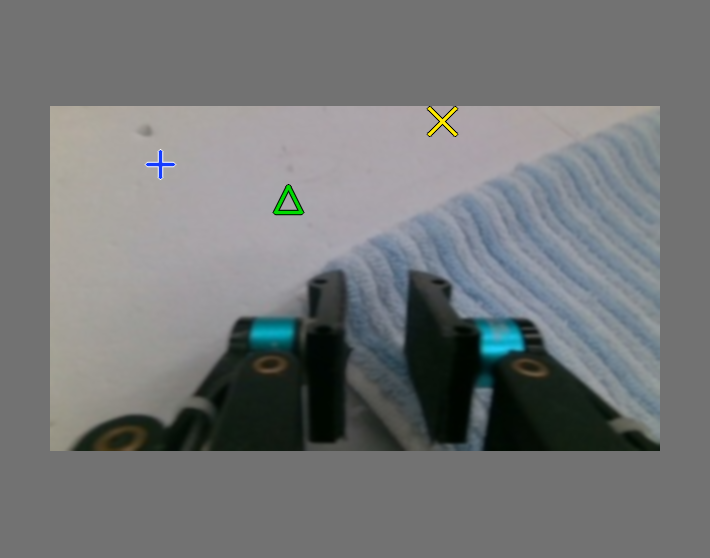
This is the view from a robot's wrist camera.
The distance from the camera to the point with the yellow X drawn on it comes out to 19.5 centimetres.
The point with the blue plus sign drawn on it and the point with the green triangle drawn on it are 5.0 centimetres apart.
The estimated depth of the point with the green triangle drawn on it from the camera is 14.6 centimetres.
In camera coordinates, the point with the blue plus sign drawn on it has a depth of 14.3 centimetres.
